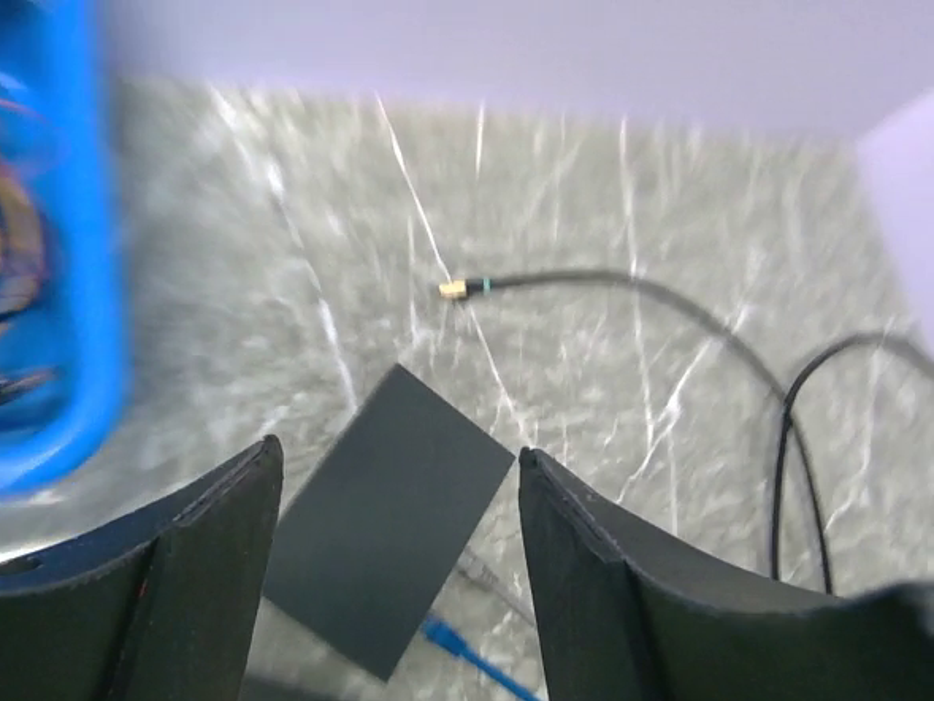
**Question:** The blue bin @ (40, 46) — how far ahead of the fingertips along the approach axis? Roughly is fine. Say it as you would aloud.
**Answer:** Twenty-one centimetres.

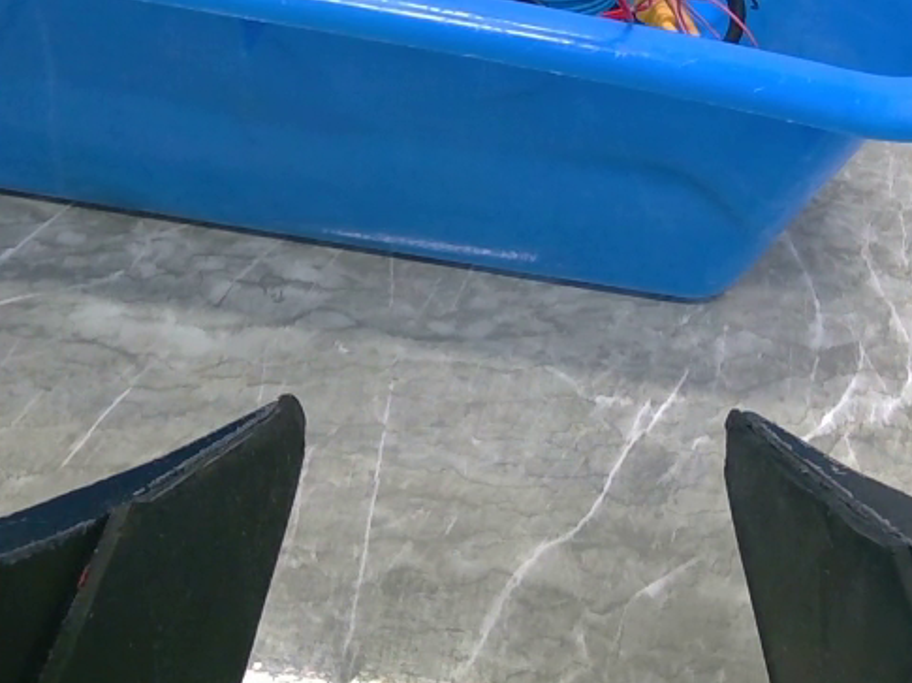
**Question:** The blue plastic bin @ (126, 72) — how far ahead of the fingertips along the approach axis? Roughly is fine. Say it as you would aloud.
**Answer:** Eleven centimetres.

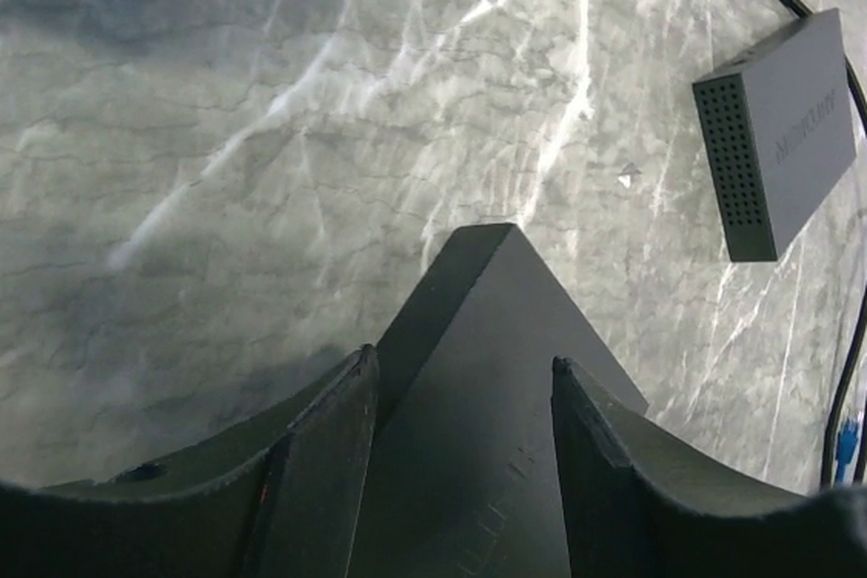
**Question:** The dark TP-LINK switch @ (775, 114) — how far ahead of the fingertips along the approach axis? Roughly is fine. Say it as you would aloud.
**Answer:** Nineteen centimetres.

